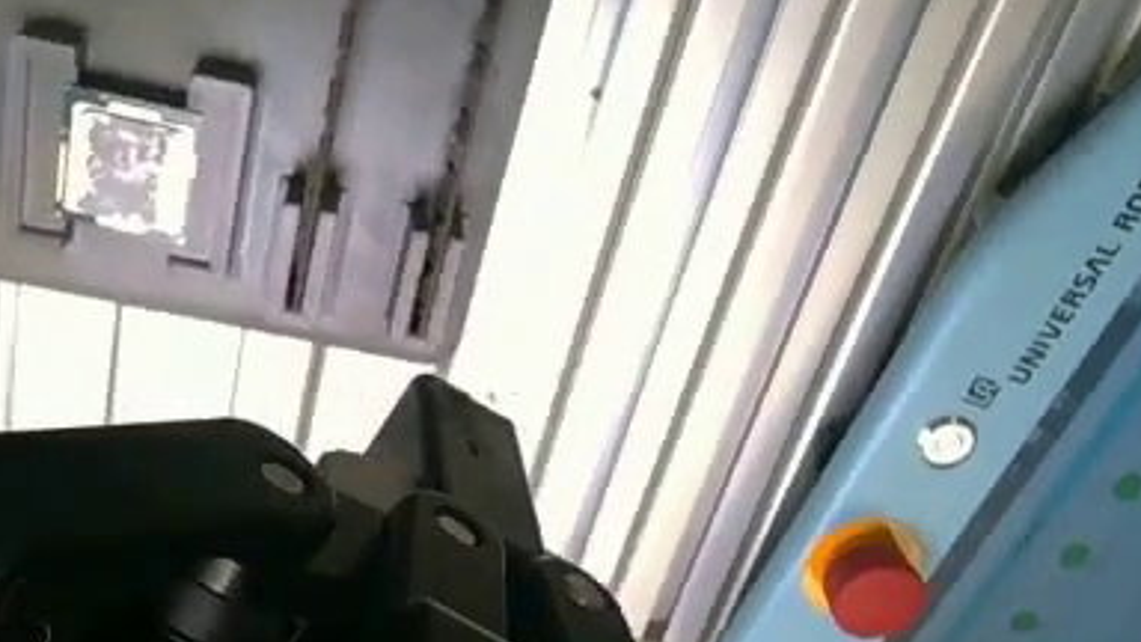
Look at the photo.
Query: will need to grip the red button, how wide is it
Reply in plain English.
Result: I'd say 28 millimeters.
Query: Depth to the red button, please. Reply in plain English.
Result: Its depth is about 352 millimeters.
